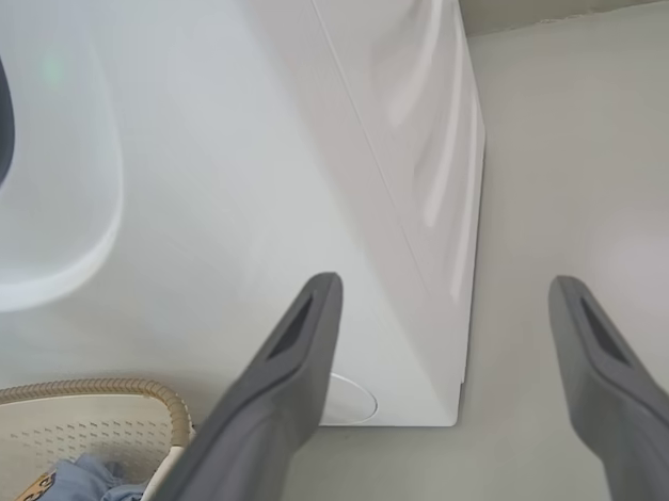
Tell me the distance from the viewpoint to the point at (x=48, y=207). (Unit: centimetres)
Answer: Looks like 34.5 centimetres.
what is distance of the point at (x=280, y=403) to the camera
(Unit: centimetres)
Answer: The point at (x=280, y=403) sits about 8.0 centimetres away.
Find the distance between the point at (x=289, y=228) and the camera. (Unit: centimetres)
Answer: The point at (x=289, y=228) sits about 27.7 centimetres away.
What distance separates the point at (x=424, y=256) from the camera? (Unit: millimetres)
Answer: It's about 370 millimetres away.
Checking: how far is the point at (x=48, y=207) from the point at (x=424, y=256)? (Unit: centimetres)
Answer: Looks like 23.4 centimetres.
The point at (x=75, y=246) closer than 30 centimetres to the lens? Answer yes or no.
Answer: no
